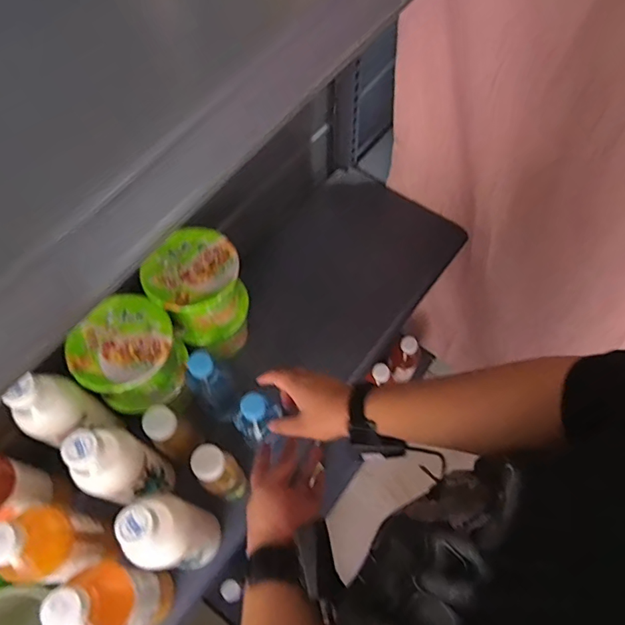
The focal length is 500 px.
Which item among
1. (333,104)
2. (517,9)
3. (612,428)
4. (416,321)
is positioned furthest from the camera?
(416,321)

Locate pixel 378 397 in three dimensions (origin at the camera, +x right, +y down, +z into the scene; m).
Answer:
(0.074, 0.096, 0.551)

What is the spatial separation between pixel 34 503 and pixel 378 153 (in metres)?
0.880

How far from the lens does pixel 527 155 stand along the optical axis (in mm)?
796

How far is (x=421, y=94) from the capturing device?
831mm

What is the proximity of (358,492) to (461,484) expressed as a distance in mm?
982

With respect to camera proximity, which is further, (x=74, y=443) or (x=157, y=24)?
(x=74, y=443)

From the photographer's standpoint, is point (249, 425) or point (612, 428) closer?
point (612, 428)

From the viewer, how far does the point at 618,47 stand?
0.597m

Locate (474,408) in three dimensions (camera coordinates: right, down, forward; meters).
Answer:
(0.170, 0.101, 0.507)

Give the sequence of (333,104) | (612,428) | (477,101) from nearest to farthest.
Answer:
(612,428)
(477,101)
(333,104)

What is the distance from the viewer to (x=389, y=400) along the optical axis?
1.799 feet

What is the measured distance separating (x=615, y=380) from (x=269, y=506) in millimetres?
369

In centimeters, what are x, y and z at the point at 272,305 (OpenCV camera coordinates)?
(-8.3, -1.4, 105.4)

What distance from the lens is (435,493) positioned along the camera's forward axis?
48.7cm

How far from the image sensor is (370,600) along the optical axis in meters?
0.403

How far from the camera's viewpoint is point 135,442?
2.133 feet

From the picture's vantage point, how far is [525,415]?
48.3 centimetres

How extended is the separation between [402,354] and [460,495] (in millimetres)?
871

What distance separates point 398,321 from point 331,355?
169mm

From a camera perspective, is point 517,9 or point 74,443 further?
point 517,9

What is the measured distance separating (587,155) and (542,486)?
22.92 inches

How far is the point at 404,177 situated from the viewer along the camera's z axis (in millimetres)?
1020
